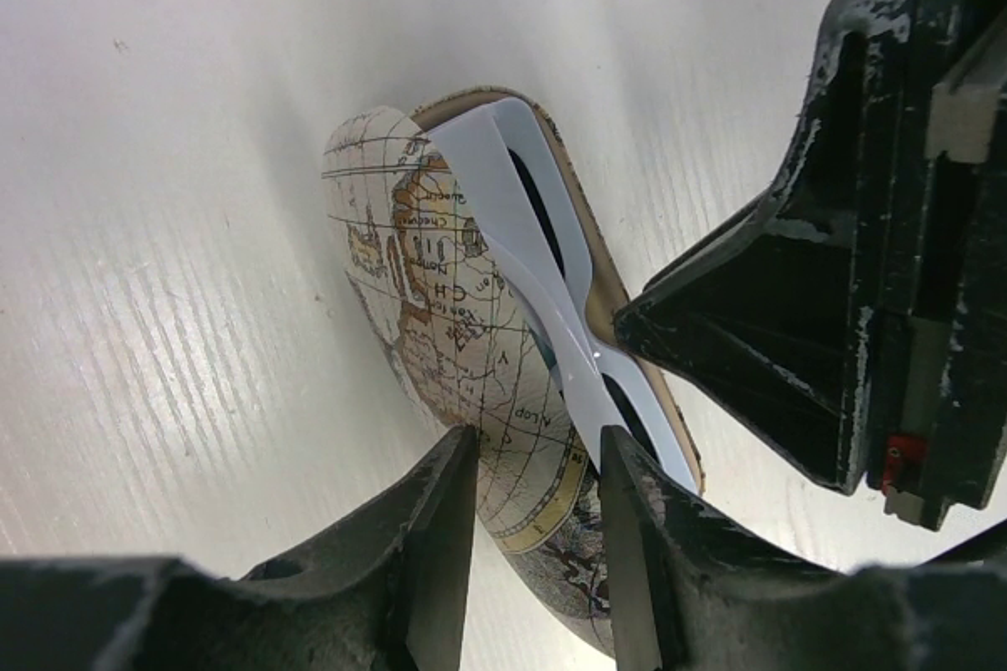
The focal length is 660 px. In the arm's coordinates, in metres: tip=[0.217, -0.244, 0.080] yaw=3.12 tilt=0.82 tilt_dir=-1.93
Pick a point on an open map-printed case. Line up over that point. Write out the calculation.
Open map-printed case: at (427, 290)
Where the gripper would land: (535, 439)
Gap right in the picture ≈ -0.025 m
Gap up in the picture ≈ 0.033 m
Picture right, in the arm's axes = (cos(yaw), sin(yaw)) = (cos(3.12), sin(3.12)) = (-1.000, 0.022)
Picture up, in the arm's axes = (-sin(yaw), cos(yaw)) = (-0.022, -1.000)
Move = gap right × picture right + gap up × picture up = -0.025 × (-1.000, 0.022) + 0.033 × (-0.022, -1.000) = (0.024, -0.034) m
New position = tip + move = (0.217, -0.244) + (0.024, -0.034) = (0.241, -0.278) m
Length of the move = √(0.024² + (-0.034)²) = 0.042 m
Lined up to begin with (within 0.02 m)? 0.042 ≥ 0.02, so no
